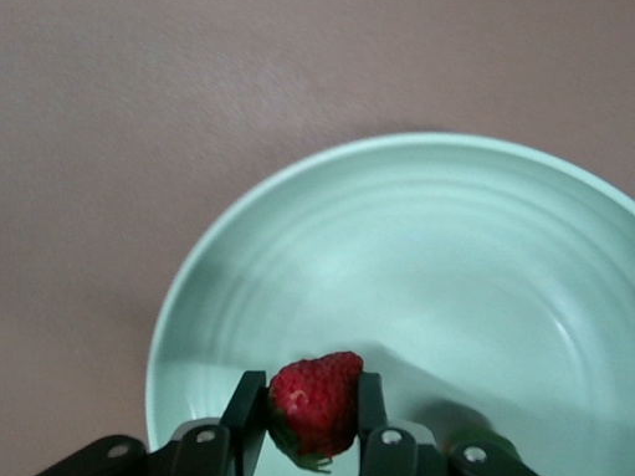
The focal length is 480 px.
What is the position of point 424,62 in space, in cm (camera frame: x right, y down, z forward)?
(3.8, -6.3, 17.0)

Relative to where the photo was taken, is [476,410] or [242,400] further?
[476,410]

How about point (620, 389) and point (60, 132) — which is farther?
point (60, 132)

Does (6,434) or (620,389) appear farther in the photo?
(6,434)

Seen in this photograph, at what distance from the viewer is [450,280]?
17.2cm

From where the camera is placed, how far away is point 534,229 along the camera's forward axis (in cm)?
16.1

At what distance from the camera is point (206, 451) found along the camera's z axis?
11.2cm

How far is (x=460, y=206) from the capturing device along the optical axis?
166 millimetres

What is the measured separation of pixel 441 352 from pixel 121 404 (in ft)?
0.458

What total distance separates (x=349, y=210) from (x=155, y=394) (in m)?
0.097

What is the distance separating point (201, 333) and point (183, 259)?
1.36 inches

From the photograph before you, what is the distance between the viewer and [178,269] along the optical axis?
20.0cm

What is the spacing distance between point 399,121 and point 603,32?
0.073 m

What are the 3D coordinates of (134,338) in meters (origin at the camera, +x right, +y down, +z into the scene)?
(-0.077, 0.043, 0.208)

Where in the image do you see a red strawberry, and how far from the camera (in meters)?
(313, 403), 0.137 meters

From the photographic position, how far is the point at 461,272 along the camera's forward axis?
6.74 inches

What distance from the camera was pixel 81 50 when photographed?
199 mm

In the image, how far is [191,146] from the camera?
7.58 inches
